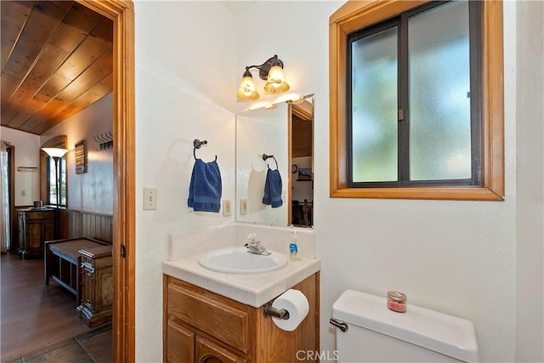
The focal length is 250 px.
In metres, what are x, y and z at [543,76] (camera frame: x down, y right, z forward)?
(-0.28, 0.73, 0.68)

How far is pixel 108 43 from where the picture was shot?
1.81 m

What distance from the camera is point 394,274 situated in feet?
3.85

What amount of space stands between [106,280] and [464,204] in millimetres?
2591

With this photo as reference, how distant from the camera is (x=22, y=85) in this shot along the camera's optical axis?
2.53 meters

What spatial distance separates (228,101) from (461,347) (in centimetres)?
171

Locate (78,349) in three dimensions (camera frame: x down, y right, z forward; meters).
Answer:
(1.19, -1.37, 1.80)

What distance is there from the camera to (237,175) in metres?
1.81

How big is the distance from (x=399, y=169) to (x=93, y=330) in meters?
2.55

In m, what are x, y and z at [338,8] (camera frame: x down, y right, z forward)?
(-0.92, 0.36, 1.36)

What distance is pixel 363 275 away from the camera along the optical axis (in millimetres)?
1254

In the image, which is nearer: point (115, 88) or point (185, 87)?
point (115, 88)

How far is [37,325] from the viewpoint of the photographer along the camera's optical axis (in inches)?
82.2

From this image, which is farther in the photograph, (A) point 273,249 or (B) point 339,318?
(A) point 273,249

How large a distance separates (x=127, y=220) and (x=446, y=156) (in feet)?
4.94

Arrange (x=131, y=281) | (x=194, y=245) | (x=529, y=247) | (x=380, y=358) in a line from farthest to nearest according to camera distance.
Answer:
1. (x=194, y=245)
2. (x=131, y=281)
3. (x=380, y=358)
4. (x=529, y=247)

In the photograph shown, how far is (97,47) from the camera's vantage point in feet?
6.04

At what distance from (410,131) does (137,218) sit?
1.40 m

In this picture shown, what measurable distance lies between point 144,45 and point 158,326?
145cm

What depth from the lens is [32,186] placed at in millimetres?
4777

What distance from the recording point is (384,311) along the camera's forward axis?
1048mm

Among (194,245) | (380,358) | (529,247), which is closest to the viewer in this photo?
(529,247)

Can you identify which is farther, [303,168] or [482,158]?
[303,168]
